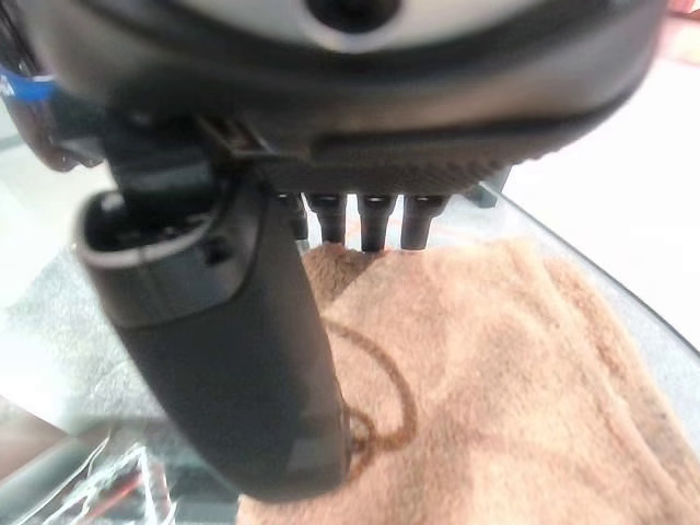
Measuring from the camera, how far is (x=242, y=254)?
1.84 inches

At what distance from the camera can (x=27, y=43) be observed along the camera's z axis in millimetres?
244

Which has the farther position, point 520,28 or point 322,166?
point 322,166

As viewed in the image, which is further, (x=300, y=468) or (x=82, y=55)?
(x=300, y=468)

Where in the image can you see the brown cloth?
(493, 371)

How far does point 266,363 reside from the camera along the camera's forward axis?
0.177ft

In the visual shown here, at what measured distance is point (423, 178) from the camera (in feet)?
0.258

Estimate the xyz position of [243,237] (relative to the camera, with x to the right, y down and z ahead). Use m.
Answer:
(-0.015, -0.005, 0.047)

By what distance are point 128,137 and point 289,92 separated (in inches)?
0.92

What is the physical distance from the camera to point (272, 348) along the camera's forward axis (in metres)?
0.054

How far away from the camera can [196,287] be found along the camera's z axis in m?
0.044

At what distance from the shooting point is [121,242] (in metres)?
0.045

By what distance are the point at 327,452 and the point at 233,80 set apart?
7.1cm

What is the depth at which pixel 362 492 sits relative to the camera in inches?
4.78

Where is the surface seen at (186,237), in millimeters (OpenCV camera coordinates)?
(-21, -5, 43)

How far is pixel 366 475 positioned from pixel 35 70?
365 millimetres

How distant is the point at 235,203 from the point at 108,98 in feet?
0.073
